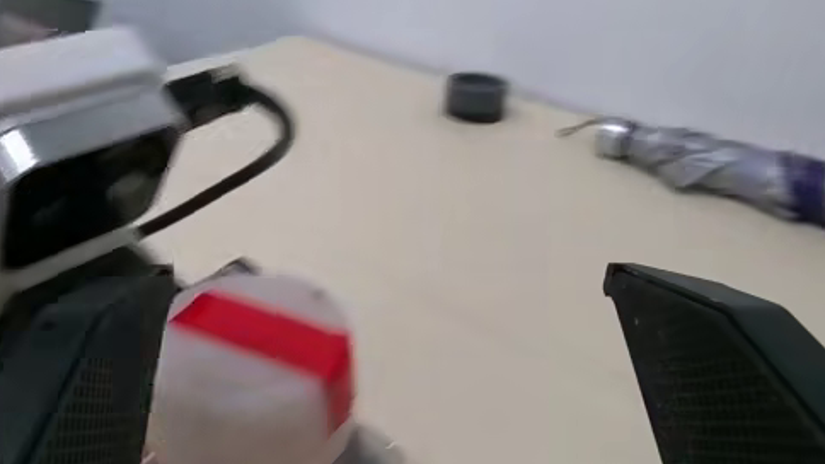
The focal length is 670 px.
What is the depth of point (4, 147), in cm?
13.0
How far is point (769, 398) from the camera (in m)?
0.068
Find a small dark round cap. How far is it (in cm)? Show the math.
Location: (476, 94)
Edge pixels: (447, 94), (505, 100)
Size in the image = √((505 - 447)² + (100 - 94)²) = 58 px
Real size ≈ 5.7 cm
Depth = focal length × real size / size in the image = 670 × 5.7 / 58 = 65.8 cm
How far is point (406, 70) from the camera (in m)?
0.796
